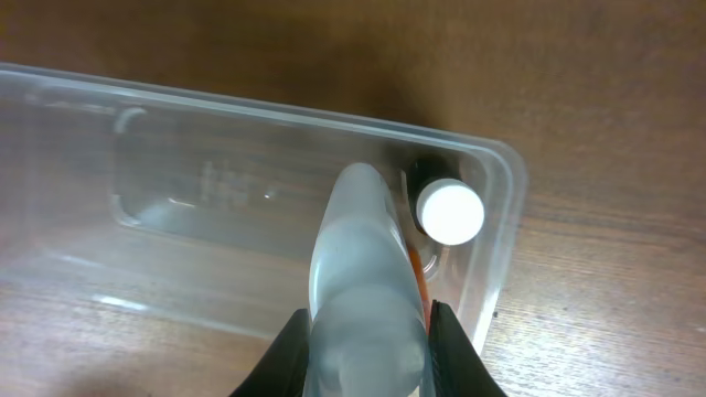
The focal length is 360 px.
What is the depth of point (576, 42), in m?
0.252
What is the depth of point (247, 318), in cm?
32.1
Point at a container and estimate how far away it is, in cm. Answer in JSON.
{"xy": [168, 181], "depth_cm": 30.7}
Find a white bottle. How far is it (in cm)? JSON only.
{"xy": [368, 351], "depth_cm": 7.2}
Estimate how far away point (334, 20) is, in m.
0.269
